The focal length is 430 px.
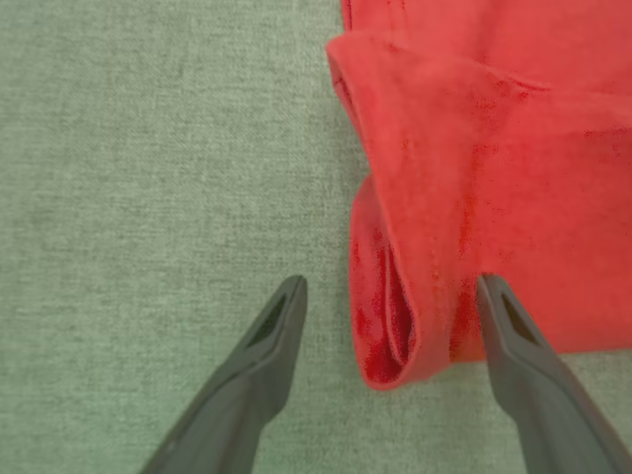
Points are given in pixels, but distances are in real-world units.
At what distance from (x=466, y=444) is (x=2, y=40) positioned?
7.29 inches

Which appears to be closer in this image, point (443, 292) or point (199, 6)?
point (443, 292)

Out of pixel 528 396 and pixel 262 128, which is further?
pixel 262 128

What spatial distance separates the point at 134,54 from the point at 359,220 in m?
0.089

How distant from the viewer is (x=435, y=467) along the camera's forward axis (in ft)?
0.341

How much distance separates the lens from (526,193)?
11.9cm

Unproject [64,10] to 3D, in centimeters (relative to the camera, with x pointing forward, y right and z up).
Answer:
(15.4, -8.0, 7.2)

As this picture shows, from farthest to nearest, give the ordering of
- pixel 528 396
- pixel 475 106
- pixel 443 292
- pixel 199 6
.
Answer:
pixel 199 6 → pixel 475 106 → pixel 443 292 → pixel 528 396

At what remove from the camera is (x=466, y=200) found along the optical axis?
116 millimetres

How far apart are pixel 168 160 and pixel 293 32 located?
0.058 metres

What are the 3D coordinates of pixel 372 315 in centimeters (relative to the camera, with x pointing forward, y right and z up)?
(11.1, 1.5, -2.1)

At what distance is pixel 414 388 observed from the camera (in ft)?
0.352

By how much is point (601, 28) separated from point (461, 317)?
0.376 ft

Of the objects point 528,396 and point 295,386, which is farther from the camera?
point 295,386

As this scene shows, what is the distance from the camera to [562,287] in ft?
0.370

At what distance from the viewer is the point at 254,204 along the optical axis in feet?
0.418

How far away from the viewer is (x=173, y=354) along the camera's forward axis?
0.117 metres

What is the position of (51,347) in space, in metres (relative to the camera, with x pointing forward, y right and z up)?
(0.120, -0.069, -0.029)

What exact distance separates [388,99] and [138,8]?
92 mm

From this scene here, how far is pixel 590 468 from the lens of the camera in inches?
2.08

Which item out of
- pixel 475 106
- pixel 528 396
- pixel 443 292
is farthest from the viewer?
pixel 475 106

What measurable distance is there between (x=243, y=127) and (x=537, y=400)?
4.30 inches

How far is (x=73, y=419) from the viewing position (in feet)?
0.376
